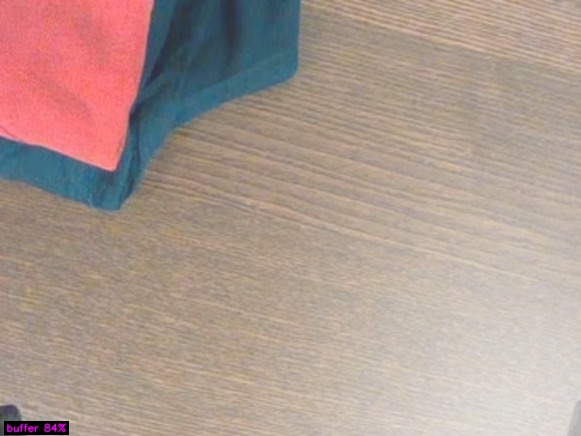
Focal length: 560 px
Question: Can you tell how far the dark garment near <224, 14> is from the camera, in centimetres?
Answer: 25.5 centimetres.

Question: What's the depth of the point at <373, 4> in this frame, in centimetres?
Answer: 27.9 centimetres.

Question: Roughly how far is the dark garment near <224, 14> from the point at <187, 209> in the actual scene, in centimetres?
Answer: 9.0 centimetres.

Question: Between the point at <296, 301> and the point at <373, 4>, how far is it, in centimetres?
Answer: 15.2 centimetres.

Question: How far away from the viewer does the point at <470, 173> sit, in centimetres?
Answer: 26.6 centimetres.

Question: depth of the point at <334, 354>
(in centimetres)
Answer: 24.9 centimetres.

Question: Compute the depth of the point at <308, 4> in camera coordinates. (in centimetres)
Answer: 27.7 centimetres.

